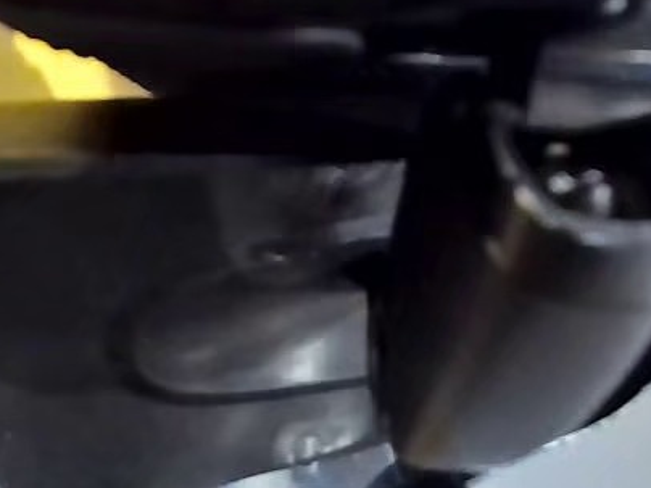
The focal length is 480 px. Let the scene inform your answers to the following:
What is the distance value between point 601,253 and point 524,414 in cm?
3.0

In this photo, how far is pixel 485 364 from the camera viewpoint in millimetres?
62

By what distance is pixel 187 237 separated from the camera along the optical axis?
0.108 m

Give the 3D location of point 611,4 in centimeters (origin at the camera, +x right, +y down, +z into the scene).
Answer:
(2.8, -2.4, 5.0)

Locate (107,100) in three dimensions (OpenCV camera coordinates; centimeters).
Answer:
(-3.7, -2.4, 7.8)

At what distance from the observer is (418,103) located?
6.4 cm

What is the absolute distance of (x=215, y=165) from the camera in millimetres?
71

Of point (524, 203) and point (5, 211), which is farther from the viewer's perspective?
point (5, 211)

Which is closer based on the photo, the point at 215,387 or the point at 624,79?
the point at 624,79

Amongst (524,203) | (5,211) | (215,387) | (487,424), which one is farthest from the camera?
(215,387)

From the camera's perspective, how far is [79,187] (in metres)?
0.100

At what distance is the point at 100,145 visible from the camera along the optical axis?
0.070m

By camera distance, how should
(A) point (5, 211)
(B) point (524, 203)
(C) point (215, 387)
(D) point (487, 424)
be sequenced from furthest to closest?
(C) point (215, 387) > (A) point (5, 211) > (D) point (487, 424) > (B) point (524, 203)

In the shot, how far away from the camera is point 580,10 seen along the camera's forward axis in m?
0.050

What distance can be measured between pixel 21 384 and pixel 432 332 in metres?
0.110

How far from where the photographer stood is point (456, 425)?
7.2cm

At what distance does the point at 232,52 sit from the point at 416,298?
1.56 inches

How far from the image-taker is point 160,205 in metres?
0.105

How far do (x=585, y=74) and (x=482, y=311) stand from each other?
0.092 ft

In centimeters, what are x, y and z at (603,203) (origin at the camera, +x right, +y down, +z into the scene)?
(3.0, -0.4, 5.5)

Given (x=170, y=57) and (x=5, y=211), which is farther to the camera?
(x=5, y=211)

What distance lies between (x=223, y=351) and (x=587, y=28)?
10.7cm
